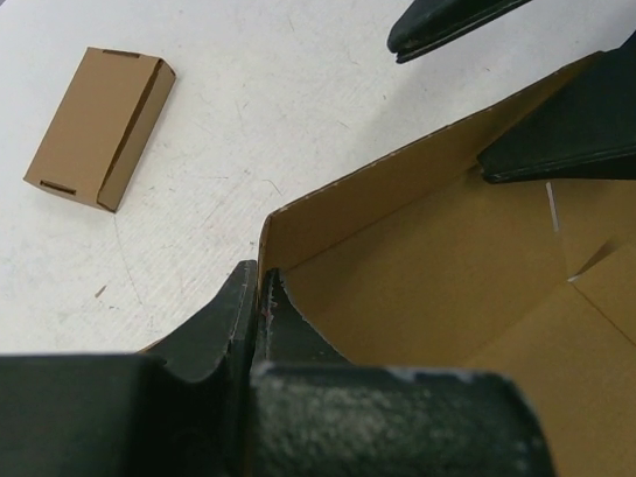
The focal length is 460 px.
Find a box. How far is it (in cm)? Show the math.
Location: (88, 154)
Endpoints: (68, 198), (133, 53)
Apparent size = √((133 − 68)² + (198 − 53)²) = 159 px
Actual size ≈ 13.2 cm
Depth = focal length × actual size ÷ apparent size = 460 × 13.2 ÷ 159 = 38.2 cm
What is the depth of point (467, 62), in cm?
32.5
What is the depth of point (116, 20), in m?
0.44
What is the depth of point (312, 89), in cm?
35.5
